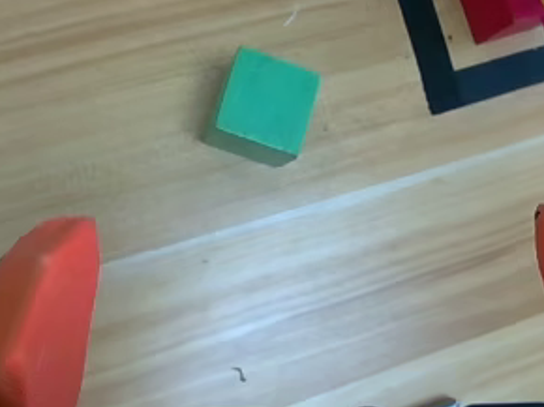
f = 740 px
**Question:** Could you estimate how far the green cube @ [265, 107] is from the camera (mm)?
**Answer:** The camera is separated from the green cube @ [265, 107] by 330 millimetres.

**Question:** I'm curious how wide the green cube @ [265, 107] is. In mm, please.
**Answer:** The real width of the green cube @ [265, 107] is roughly 40 millimetres.

